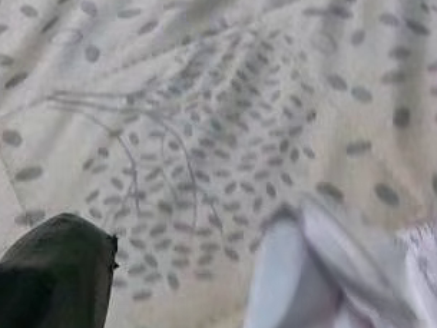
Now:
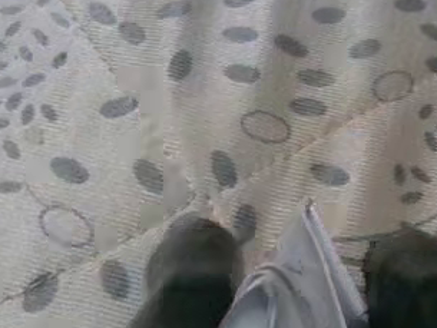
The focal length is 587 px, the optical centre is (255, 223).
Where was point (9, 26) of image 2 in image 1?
[273, 94]
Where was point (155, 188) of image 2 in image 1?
[392, 203]
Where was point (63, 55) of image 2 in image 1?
[313, 113]
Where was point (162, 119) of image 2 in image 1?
[392, 156]
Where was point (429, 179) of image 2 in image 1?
out of view
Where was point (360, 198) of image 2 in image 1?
out of view
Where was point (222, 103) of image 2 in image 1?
out of view
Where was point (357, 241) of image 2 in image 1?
out of view
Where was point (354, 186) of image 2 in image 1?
out of view
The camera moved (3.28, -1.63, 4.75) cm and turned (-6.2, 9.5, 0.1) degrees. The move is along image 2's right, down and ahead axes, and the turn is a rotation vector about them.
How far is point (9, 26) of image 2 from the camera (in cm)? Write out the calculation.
In image 1: (273, 94)
Lens distortion: small
Without the rotation = (273, 94) rotated by (6.2, -9.5, -0.1) degrees = (174, 24)
Parallax in x = 174 - 9 = 165 px
Pixels from centre = 174 - 255 = -81 px
Depth = (focal length * move right - pixels from centre * move ahead) / parallax = (587 * 3.28 - (-81) * 4.75) / 165 = (1925.36 - (-384.75)) / 165 = 2310.11 / 165 = 14.0 cm
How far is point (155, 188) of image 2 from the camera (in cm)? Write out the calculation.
In image 1: (392, 203)
Lens distortion: small
Without the rotation = (392, 203) rotated by (6.2, -9.5, -0.1) degrees = (293, 140)
Parallax in x = 293 - 155 = 138 px
Pixels from centre = 293 - 255 = 38 px
Depth = (focal length * move right - pixels from centre * move ahead) / parallax = (587 * 3.28 - 38 * 4.75) / 138 = (1925.36 - 180.5) / 138 = 1744.86 / 138 = 12.6 cm
